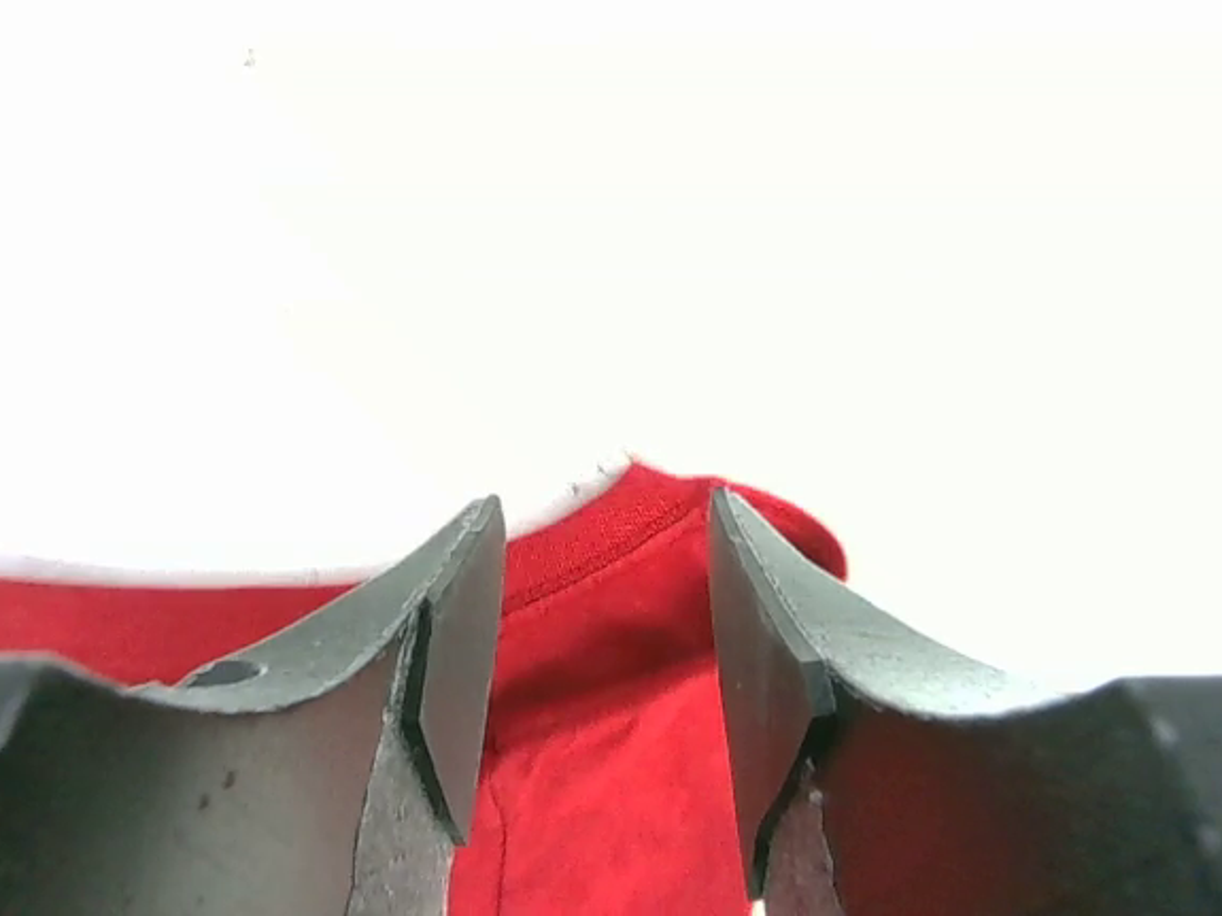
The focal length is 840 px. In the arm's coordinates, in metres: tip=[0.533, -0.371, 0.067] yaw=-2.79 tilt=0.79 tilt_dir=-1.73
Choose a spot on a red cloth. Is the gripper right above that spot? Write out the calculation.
Red cloth: at (606, 819)
Going straight down, the gripper lands at: (516, 455)
Offset right in the picture ≈ 0.023 m
Offset up in the picture ≈ -0.103 m
Picture right, in the arm's axes = (cos(yaw), sin(yaw)) = (cos(-2.79), sin(-2.79)) = (-0.939, -0.344)
Picture up, in the arm's axes = (-sin(yaw), cos(yaw)) = (0.344, -0.939)
Move = offset right × picture right + offset up × picture up = 0.023 × (-0.939, -0.344) + (-0.103) × (0.344, -0.939) = (-0.057, 0.089) m
New position = tip + move = (0.533, -0.371) + (-0.057, 0.089) = (0.476, -0.282) m
Length of the move = √((-0.057)² + 0.089²) = 0.106 m
Lined up (within 0.02 m)? 0.106 ≥ 0.02, so no
